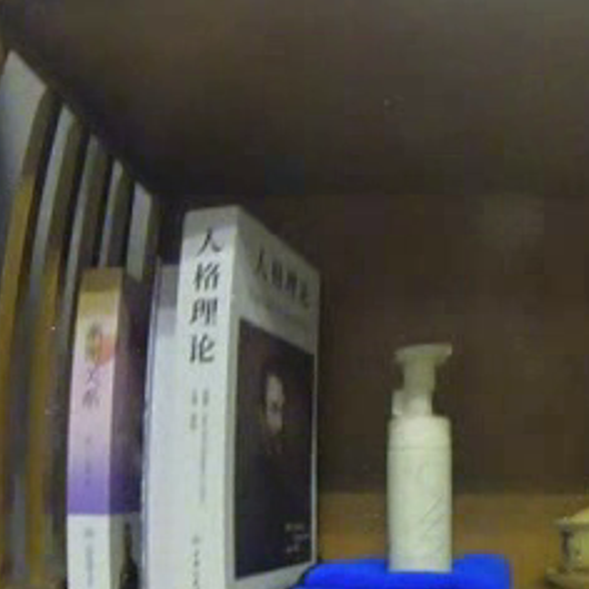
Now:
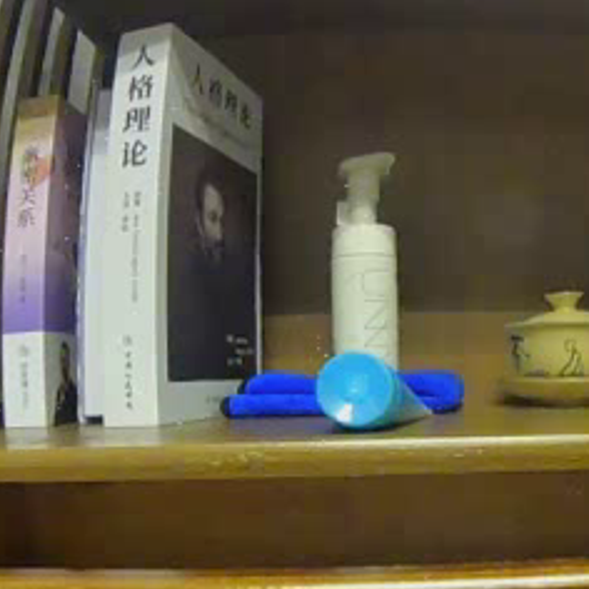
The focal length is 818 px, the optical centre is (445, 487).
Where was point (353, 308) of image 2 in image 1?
[409, 502]
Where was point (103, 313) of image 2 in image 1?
[170, 508]
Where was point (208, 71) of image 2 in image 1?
[270, 254]
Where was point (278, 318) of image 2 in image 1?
[332, 496]
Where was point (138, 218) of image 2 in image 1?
[205, 417]
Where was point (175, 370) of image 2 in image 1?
[240, 568]
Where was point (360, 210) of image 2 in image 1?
[417, 401]
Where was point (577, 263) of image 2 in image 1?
out of view
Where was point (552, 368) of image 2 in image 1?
out of view
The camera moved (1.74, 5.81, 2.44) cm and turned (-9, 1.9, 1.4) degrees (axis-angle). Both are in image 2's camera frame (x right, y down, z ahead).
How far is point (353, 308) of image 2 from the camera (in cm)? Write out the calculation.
In image 1: (409, 502)
Lens distortion: too large to triangulate
Depth ≈ 52.2 cm
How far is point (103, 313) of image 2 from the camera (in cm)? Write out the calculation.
In image 1: (170, 508)
Lens distortion: too large to triangulate
Depth ≈ 41.1 cm
